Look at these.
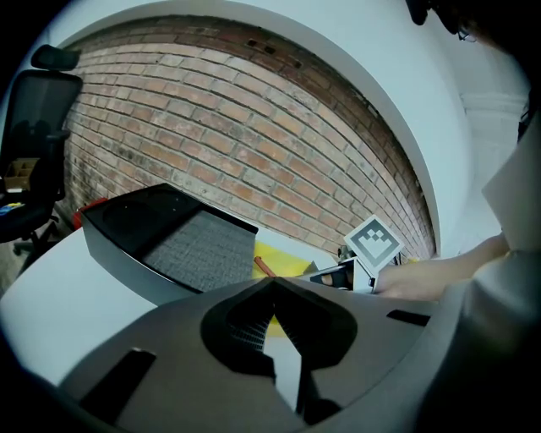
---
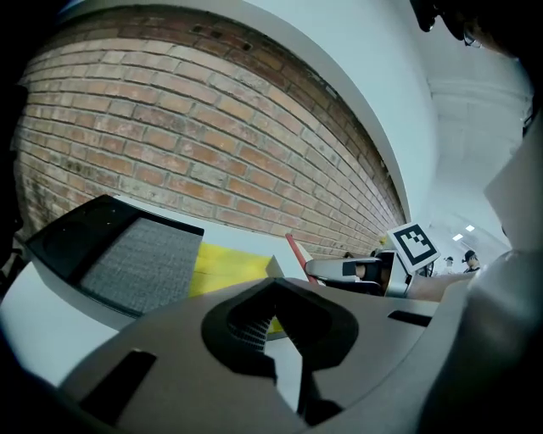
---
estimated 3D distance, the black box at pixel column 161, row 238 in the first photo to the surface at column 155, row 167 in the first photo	418 millimeters
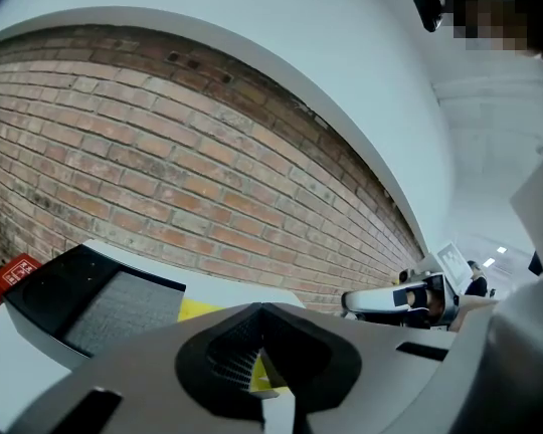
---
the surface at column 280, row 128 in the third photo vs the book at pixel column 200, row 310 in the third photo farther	The surface at column 280, row 128 in the third photo
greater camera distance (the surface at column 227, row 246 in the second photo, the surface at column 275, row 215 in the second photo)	The surface at column 275, row 215 in the second photo
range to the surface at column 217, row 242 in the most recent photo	473 millimeters
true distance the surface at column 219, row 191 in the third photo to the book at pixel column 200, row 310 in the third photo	335 millimeters
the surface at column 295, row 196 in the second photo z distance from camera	543 millimeters
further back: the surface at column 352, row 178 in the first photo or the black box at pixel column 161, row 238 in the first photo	The surface at column 352, row 178 in the first photo
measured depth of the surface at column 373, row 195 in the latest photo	765 millimeters
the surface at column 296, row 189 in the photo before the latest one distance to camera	530 millimeters
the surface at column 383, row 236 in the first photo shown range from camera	137 millimeters
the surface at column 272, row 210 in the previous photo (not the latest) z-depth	529 millimeters
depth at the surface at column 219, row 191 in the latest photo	447 millimeters
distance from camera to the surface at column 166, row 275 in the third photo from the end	101 millimeters
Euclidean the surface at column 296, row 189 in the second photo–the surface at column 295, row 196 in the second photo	30 millimeters
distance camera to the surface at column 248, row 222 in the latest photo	505 millimeters
